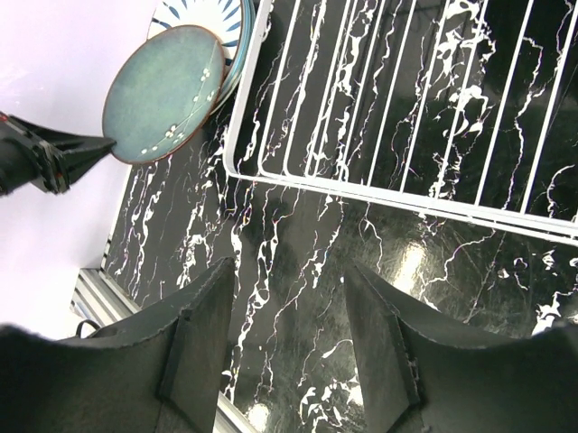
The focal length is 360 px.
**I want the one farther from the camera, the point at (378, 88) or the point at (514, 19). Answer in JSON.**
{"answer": "point at (378, 88)"}

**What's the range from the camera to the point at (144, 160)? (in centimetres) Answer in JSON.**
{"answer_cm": 45.7}

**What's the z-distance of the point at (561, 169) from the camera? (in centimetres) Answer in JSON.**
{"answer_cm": 24.6}

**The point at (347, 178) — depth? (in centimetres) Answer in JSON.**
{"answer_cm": 35.3}

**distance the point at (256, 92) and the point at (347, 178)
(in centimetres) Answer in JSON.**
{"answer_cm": 18.7}

